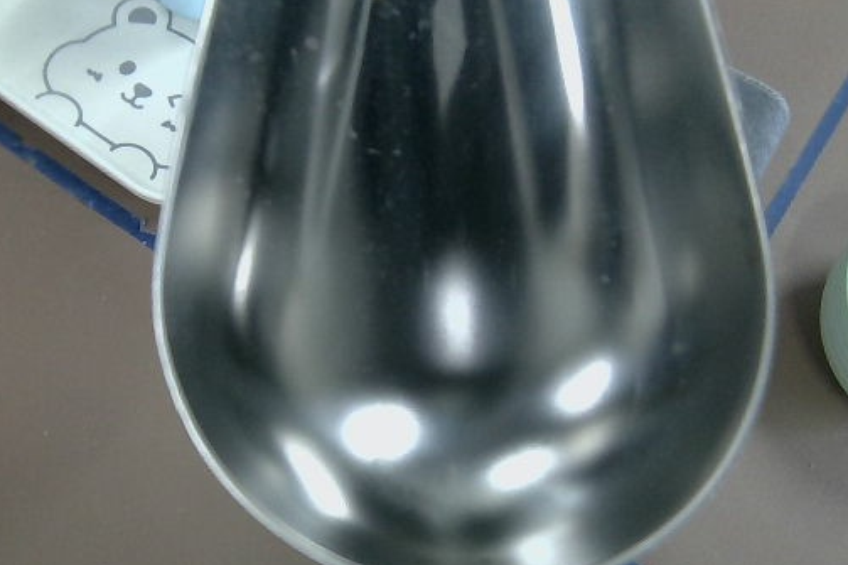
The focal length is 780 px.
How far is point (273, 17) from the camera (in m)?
0.152
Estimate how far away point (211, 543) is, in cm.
35.2
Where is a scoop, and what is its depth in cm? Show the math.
Location: (462, 297)
Endpoints: (166, 371), (764, 371)
Size in the image = 764 - 166 = 598 px
True size ≈ 10.9 cm
Distance from the camera = focal length * true size / size in the image = 780 * 10.9 / 598 = 14.2 cm
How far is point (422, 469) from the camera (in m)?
0.142
